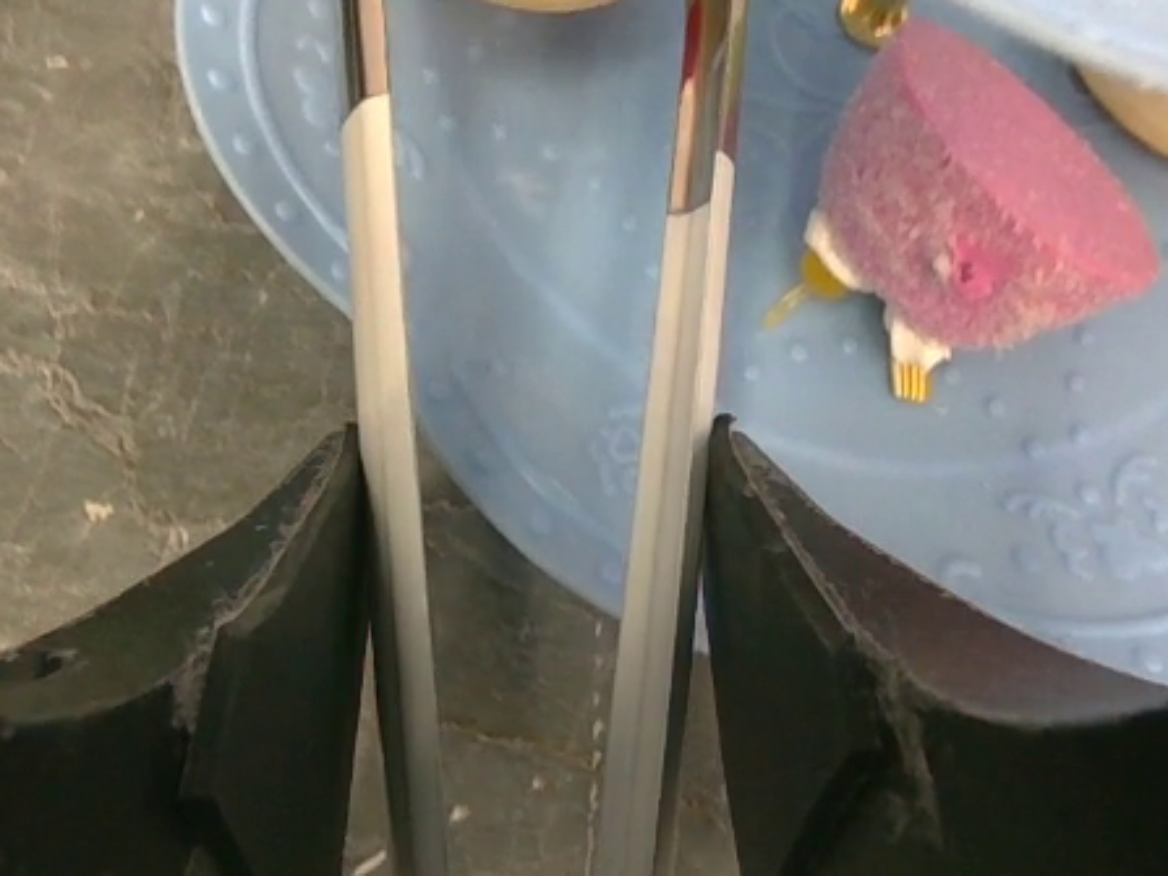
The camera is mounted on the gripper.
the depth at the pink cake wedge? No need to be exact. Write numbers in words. six inches
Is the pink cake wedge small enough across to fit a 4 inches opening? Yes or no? yes
